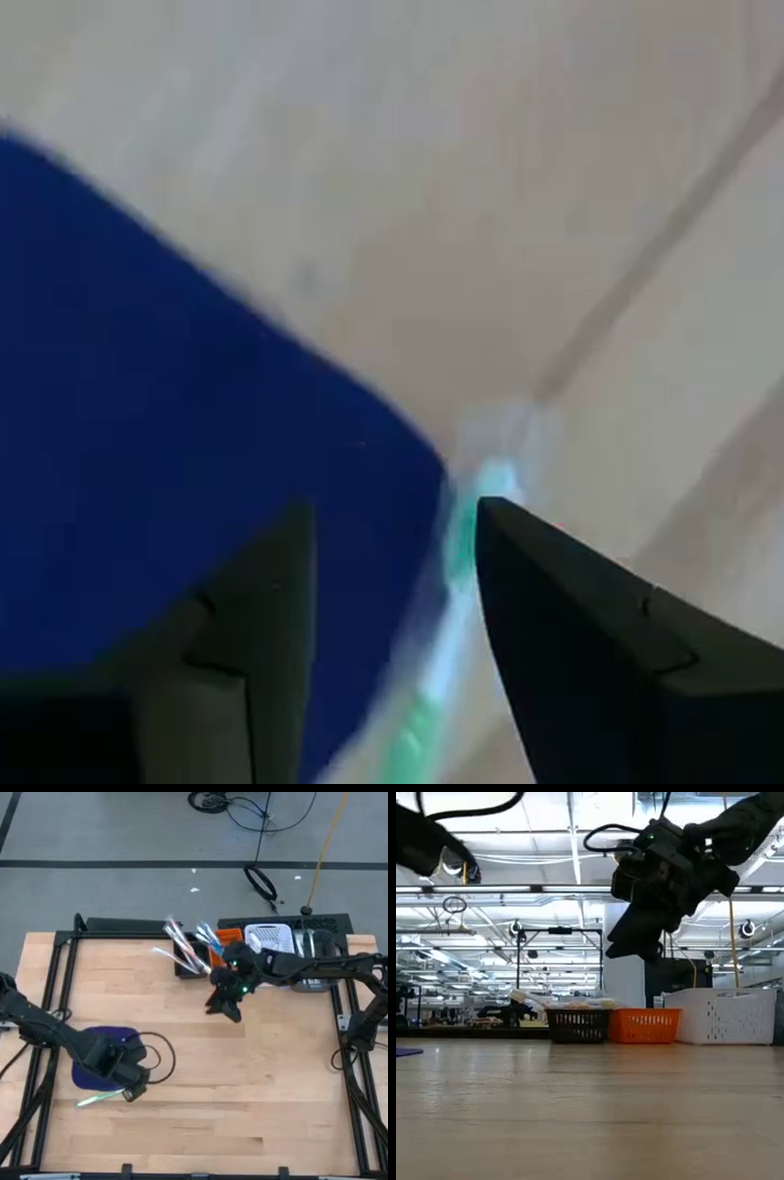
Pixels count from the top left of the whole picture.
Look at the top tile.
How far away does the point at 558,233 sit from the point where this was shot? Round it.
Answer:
17 cm
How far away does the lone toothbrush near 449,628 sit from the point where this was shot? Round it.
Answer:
19 cm
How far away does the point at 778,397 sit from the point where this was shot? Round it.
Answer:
18 cm
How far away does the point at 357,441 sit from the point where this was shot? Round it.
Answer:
18 cm
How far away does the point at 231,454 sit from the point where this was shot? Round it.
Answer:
18 cm
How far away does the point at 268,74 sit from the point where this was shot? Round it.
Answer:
16 cm
